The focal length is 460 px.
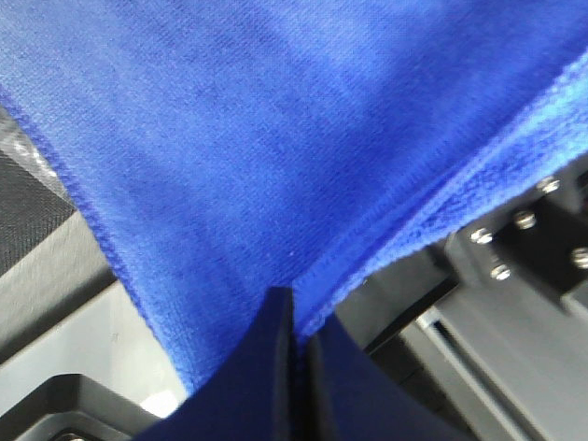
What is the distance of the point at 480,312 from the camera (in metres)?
0.37

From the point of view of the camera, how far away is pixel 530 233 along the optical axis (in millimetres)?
271

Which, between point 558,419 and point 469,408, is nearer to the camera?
point 558,419

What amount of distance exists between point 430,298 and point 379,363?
0.227ft

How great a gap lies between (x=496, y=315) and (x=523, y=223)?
113 mm

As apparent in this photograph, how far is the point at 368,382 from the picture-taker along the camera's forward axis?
77 millimetres

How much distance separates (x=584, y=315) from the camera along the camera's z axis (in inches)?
9.38

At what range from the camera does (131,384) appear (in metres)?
0.81

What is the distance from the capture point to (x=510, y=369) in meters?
0.34

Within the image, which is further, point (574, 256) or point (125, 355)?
point (125, 355)

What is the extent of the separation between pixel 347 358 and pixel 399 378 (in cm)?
30.7

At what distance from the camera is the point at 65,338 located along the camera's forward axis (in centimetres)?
97.8

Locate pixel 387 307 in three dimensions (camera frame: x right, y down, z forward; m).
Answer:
(0.077, 0.072, 0.385)

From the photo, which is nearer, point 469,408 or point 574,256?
point 574,256

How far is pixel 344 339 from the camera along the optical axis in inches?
3.60

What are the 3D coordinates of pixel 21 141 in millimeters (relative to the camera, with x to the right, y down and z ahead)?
(-121, -35, 204)

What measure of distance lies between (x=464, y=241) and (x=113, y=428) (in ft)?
0.72
